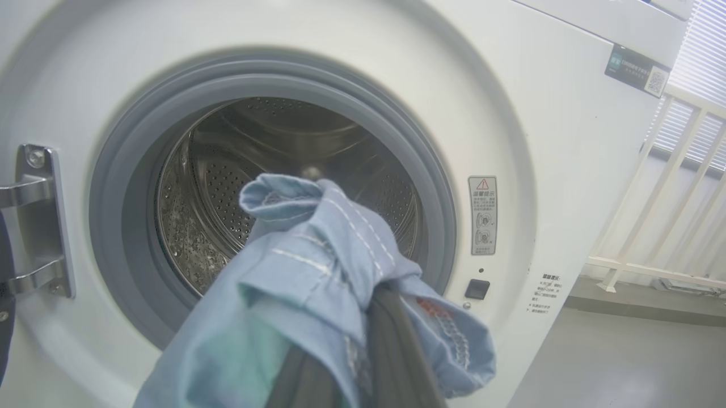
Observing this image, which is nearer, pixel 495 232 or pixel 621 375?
pixel 495 232

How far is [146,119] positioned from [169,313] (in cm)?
20.1

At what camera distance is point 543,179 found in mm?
236

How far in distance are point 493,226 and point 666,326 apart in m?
1.786

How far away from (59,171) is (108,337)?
0.559 feet

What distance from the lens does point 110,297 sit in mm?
255

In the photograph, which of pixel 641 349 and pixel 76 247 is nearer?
pixel 76 247

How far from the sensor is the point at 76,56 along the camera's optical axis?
0.183 metres

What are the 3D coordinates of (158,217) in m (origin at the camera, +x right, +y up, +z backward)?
(-0.229, 0.000, -0.308)

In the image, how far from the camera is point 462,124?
0.759 ft

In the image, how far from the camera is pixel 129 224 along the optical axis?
246 millimetres

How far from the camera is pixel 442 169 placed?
246mm

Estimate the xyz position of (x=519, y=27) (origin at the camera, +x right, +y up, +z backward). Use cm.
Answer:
(11.2, 13.6, -19.2)

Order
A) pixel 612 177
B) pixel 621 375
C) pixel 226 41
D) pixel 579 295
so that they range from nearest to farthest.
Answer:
pixel 226 41 < pixel 612 177 < pixel 621 375 < pixel 579 295

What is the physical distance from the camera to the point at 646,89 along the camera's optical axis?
0.709 feet

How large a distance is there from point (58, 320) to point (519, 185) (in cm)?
45.7

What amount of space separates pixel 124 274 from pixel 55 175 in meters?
0.097

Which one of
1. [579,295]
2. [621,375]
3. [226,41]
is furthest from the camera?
[579,295]

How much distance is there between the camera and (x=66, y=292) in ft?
0.800

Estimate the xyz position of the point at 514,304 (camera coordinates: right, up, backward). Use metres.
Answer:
(0.157, -0.090, -0.284)

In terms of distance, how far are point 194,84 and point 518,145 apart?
259mm

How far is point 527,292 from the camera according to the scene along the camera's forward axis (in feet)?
0.911

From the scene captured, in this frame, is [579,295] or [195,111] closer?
[195,111]
